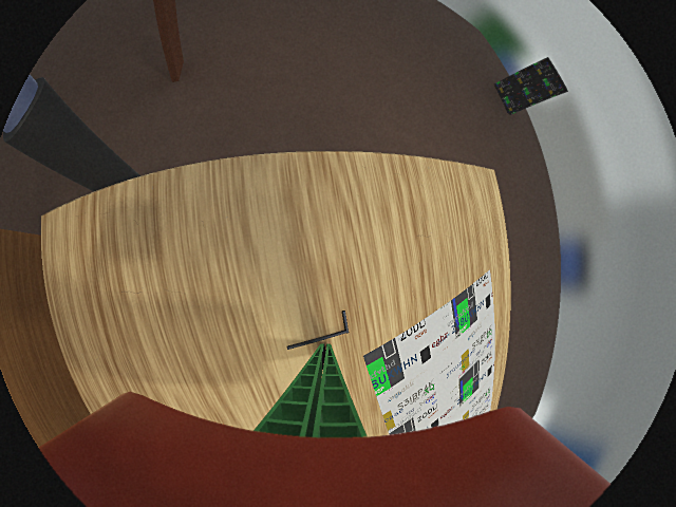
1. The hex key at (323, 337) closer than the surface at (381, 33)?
yes
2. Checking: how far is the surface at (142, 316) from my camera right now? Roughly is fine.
About 11 cm from the camera.
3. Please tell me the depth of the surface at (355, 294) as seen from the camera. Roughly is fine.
17 cm.
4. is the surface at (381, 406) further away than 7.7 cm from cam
yes
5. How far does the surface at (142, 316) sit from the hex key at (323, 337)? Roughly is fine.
Roughly 14 cm.
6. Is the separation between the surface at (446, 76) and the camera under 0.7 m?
no
